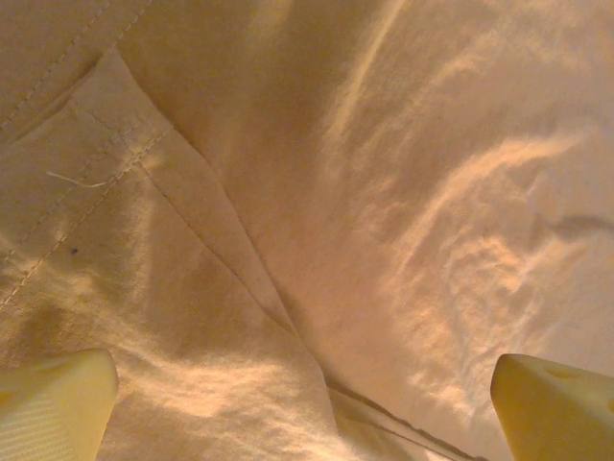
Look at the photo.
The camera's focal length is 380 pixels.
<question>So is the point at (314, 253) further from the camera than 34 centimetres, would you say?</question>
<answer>No.</answer>
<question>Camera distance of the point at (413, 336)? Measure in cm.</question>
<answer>18.1 centimetres.</answer>
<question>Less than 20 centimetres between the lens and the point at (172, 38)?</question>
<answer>Yes.</answer>
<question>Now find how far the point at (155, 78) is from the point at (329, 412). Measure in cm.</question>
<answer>14.3 centimetres.</answer>
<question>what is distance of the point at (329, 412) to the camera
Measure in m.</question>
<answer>0.161 metres.</answer>
